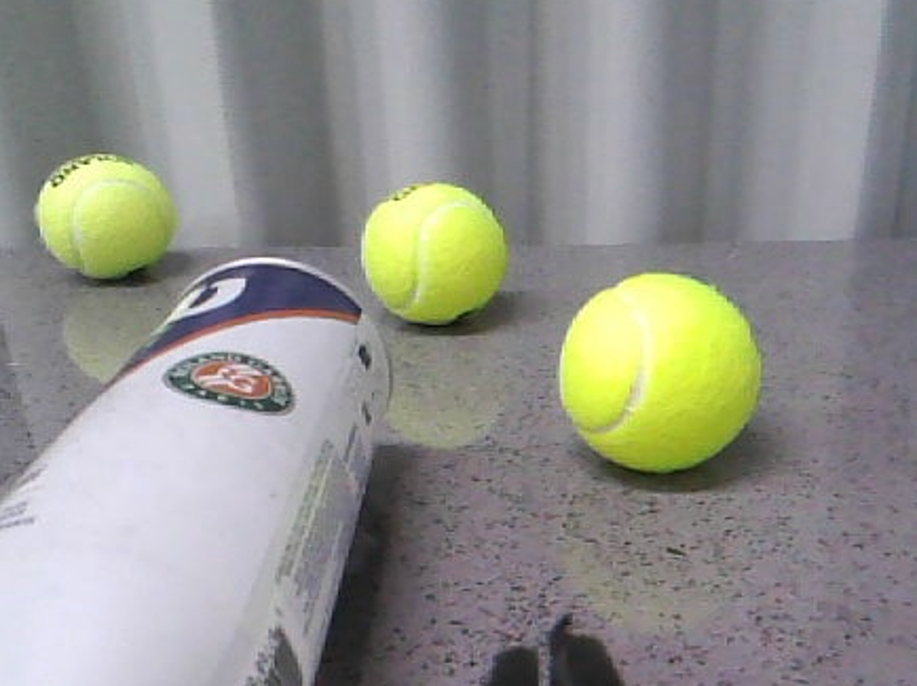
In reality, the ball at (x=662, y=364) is 6 cm wide.
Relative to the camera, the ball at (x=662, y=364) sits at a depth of 31 cm.
